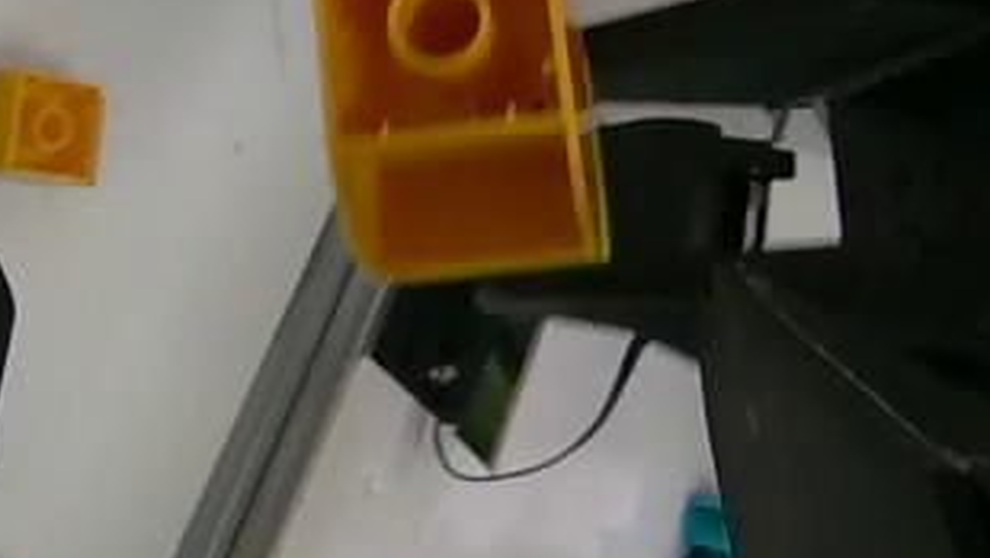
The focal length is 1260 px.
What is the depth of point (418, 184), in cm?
16.5
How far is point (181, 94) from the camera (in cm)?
47.2
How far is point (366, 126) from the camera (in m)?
0.163
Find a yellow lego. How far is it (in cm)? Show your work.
Location: (456, 72)
Edge pixels: (320, 72), (573, 33)
Apparent size = √((573 − 320)² + (72 − 33)²) = 256 px
Physical size ≈ 3.3 cm
Distance from the camera = focal length × physical size ÷ apparent size = 1260 × 3.3 ÷ 256 = 16.2 cm
